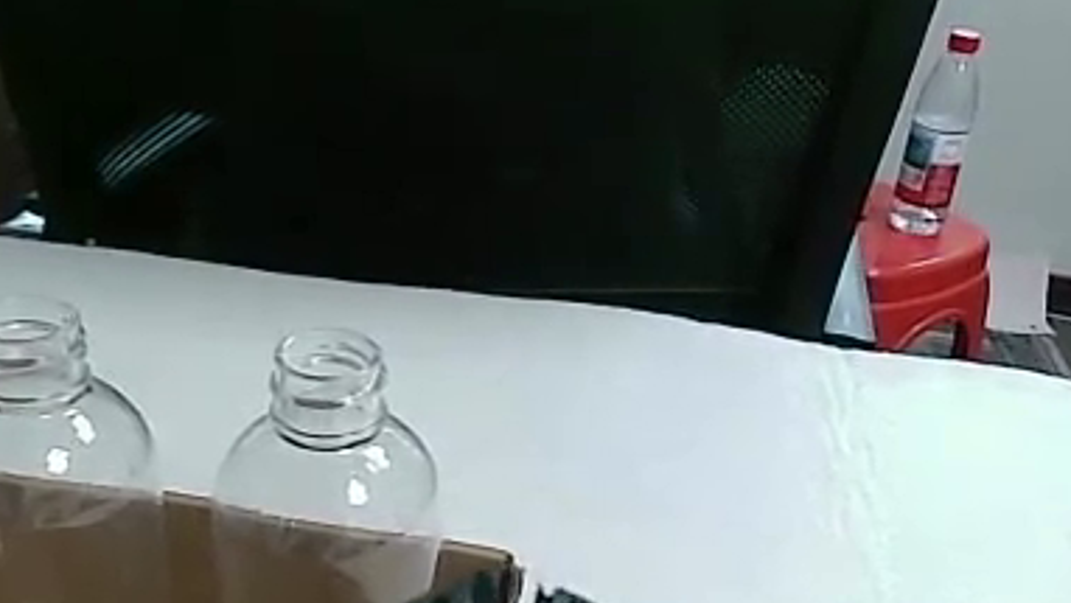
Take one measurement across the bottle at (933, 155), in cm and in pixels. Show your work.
True span ≈ 21.7 cm
Edges: (914, 233), (965, 29)
Span in pixels = √((965 − 914)² + (233 − 29)²) = 210 px
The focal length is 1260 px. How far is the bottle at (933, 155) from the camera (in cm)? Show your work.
Distance from the camera = focal length × true span ÷ span in pixels = 1260 × 21.7 ÷ 210 = 130.2 cm
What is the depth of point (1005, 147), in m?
2.06
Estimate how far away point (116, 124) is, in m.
0.61
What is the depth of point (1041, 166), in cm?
207.2
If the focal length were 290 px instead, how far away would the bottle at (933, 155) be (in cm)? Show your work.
Distance from the camera = focal length × true span ÷ span in pixels = 290 × 21.7 ÷ 210 = 30.0 cm
